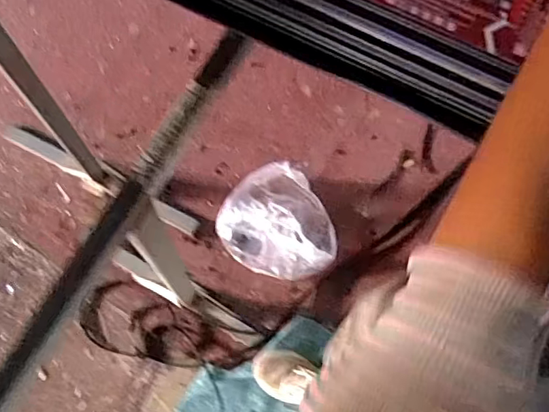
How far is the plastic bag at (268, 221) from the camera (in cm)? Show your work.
Edge pixels: (245, 176), (306, 278)
Actual size: about 29.9 cm
Size in the image = sqrt((306 - 245)^2 + (278 - 176)^2) = 119 px
Focal length: about 540 px
Distance from the camera = focal length * actual size / size in the image = 540 * 29.9 / 119 = 135.7 cm
